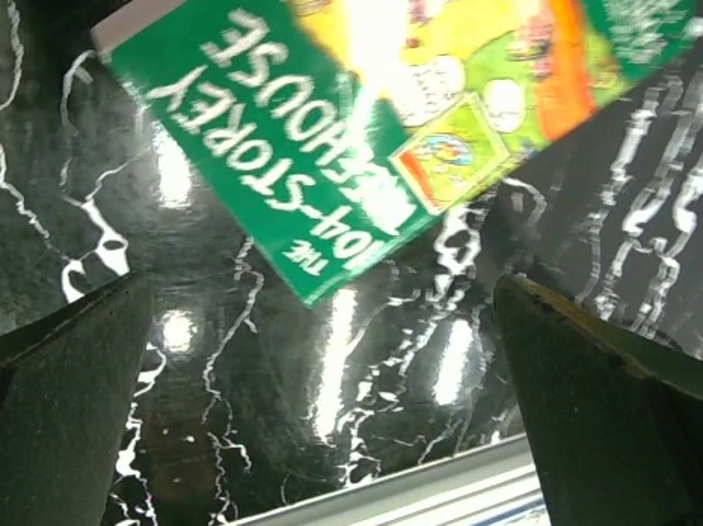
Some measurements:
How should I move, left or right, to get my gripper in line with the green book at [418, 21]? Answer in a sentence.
Compared with the jaws, the green book at [418, 21] is off to the right.

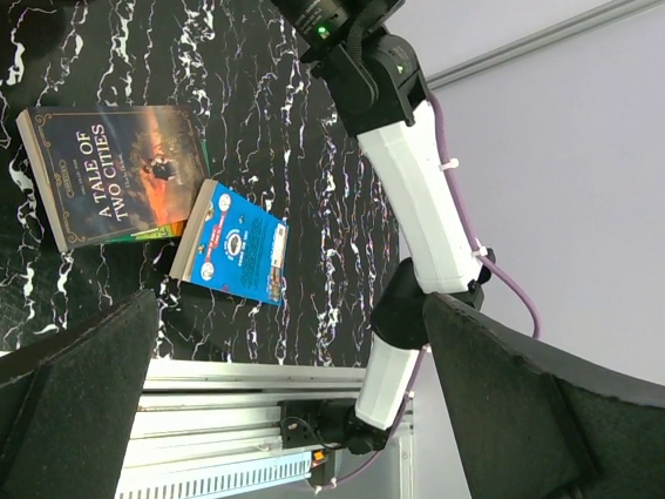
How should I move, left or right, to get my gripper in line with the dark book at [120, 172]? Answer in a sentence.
Compared with the jaws, the dark book at [120, 172] is off to the left.

